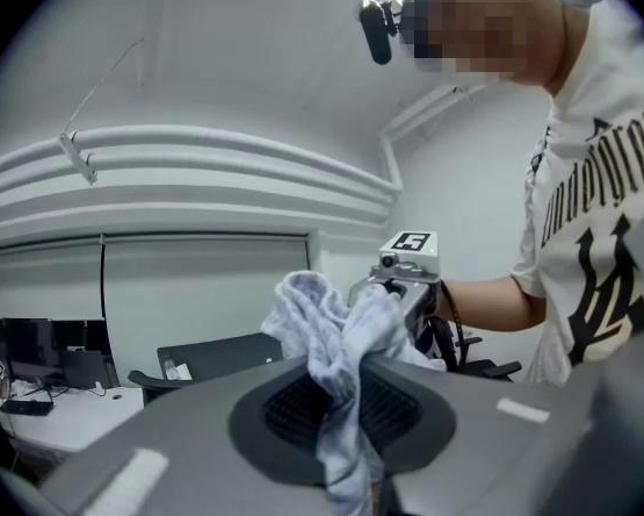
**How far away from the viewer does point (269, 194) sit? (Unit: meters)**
It's roughly 1.248 m from the lens.

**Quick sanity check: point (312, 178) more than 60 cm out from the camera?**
yep

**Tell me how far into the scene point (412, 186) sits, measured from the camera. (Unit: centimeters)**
About 176.6 cm.

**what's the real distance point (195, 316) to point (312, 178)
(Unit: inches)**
Approximately 50.4 in.

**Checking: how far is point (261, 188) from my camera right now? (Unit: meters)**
1.201 m, roughly.

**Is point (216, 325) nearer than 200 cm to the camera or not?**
yep

